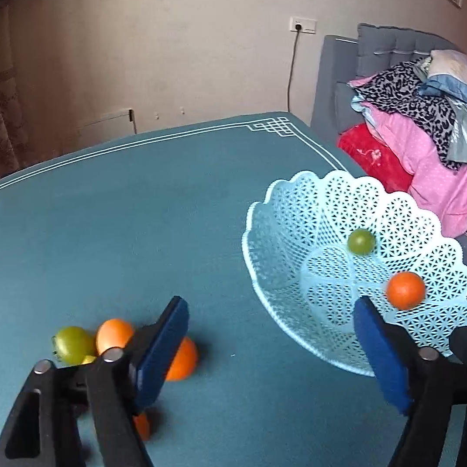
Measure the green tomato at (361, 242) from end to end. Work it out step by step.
Real span ≈ 2.7 cm
Edges: (359, 255), (364, 229)
Span in the image = √((364 − 359)² + (255 − 229)²) = 26 px
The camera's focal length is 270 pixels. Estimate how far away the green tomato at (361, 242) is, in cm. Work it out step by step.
Distance = focal length × real span / span in the image = 270 × 2.7 / 26 = 28.0 cm
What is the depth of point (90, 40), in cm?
79.2
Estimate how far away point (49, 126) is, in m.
0.944
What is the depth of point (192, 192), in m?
0.327
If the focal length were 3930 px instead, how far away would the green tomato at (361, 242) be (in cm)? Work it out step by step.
Distance = focal length × real span / span in the image = 3930 × 2.7 / 26 = 408.1 cm
